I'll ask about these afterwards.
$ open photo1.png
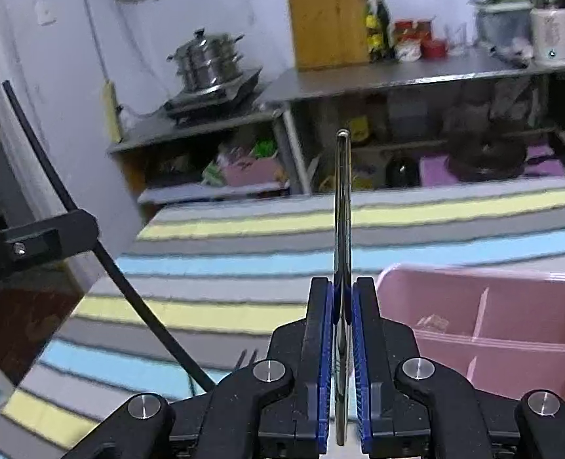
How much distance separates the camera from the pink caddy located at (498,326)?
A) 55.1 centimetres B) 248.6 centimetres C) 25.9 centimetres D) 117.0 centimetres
C
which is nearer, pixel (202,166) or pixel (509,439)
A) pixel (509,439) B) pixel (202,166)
A
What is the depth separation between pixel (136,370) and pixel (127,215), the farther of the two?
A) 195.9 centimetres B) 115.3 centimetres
B
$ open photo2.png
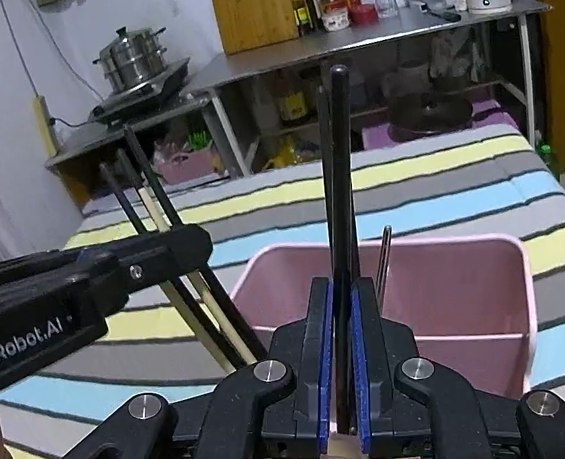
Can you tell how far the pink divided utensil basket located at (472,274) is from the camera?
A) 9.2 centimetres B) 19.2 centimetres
B
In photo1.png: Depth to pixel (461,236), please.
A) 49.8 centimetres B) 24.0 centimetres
A
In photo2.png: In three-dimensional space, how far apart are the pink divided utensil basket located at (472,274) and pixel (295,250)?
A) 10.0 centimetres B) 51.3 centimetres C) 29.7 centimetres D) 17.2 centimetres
A
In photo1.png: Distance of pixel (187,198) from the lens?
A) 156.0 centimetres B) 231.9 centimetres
A
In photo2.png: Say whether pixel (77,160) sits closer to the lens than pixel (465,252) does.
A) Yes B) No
B
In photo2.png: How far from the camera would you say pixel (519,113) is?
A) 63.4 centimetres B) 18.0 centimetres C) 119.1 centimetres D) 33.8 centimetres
C
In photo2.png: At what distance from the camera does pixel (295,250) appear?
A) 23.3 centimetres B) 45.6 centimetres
A
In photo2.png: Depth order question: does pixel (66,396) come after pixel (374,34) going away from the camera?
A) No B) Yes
A
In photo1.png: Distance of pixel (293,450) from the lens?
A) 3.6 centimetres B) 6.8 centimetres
B
